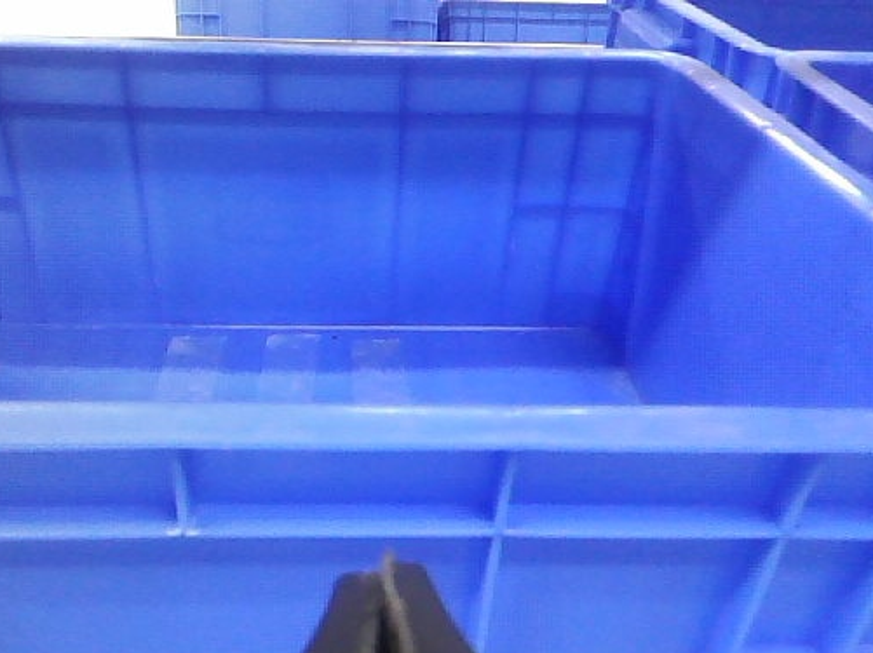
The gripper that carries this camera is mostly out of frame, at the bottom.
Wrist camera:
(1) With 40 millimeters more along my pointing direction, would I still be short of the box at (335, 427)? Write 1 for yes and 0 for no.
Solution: 1
